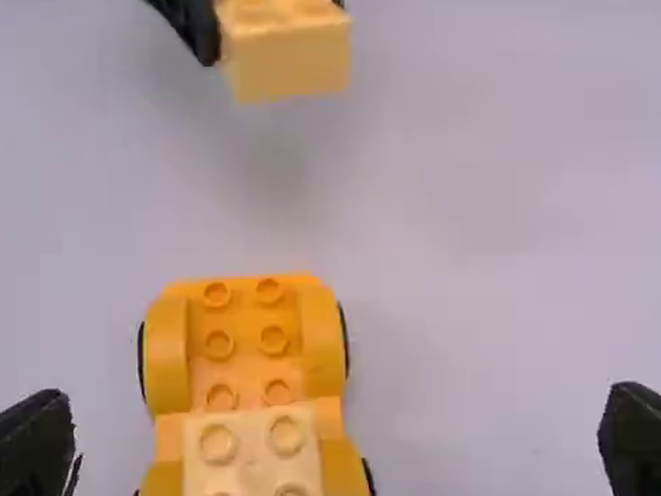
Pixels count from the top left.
Prompt: If the gripper ignored the item closer to the image's bottom edge, which of the studded yellow block seen at 285,31 or the studded yellow vehicle would it pick?
A) the studded yellow vehicle
B) the studded yellow block
Response: B

Prompt: Which of the studded yellow vehicle or the studded yellow block seen at 285,31 survives longer if the picture is cropped upward from its bottom?
A) the studded yellow vehicle
B) the studded yellow block
Response: B

